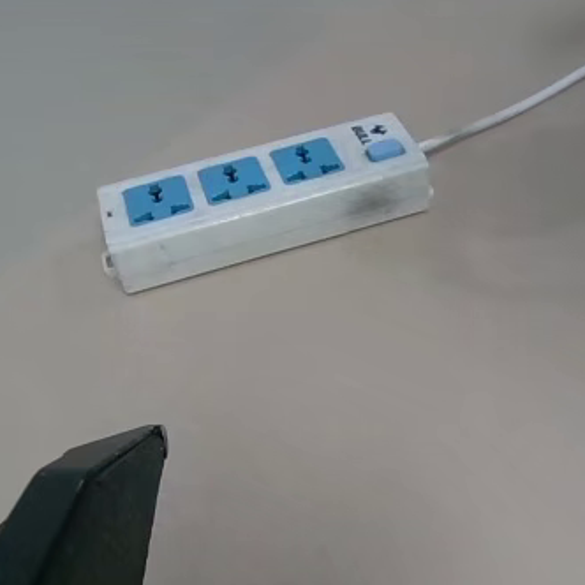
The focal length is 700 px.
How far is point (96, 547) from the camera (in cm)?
7.5
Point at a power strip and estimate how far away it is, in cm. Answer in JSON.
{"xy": [217, 212], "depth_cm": 36.4}
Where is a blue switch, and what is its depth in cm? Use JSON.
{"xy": [390, 148], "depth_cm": 37.9}
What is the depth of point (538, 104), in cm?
44.6
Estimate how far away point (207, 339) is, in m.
0.350
